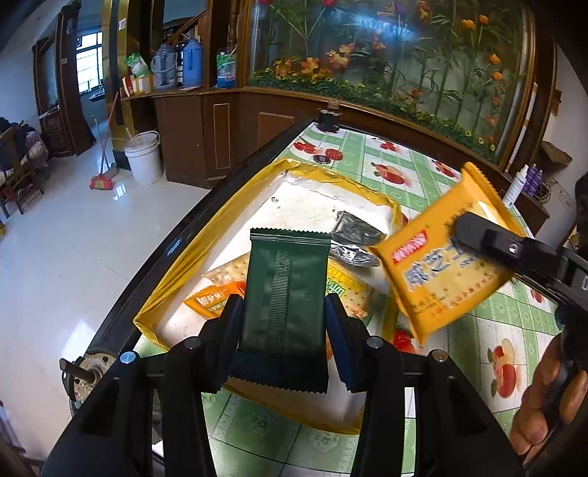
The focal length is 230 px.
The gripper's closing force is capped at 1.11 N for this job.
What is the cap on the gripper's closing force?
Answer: The closing force is capped at 1.11 N.
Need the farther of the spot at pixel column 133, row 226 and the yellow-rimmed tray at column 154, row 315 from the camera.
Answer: spot at pixel column 133, row 226
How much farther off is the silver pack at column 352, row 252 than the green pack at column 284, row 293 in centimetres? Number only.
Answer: 11.5
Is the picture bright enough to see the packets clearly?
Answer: Yes, it's well lit
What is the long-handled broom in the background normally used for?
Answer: Sweeping floors
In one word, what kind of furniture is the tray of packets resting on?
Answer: Table
